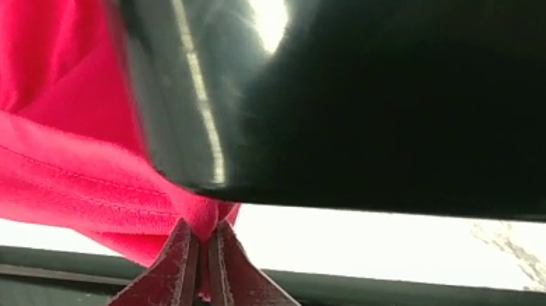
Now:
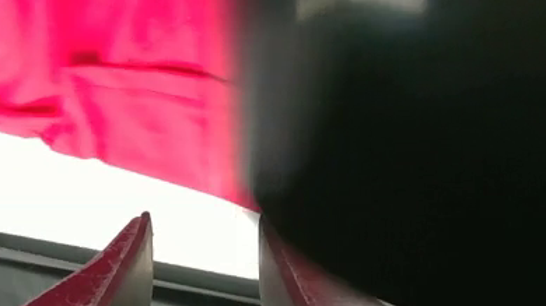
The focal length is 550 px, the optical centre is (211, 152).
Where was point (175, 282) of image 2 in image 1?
hidden
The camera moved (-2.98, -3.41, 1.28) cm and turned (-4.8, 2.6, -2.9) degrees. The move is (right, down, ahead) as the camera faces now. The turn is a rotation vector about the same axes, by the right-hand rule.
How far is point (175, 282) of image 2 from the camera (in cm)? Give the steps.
In image 1: hidden, so can't triangulate
Depth by eye: about 38.4 cm
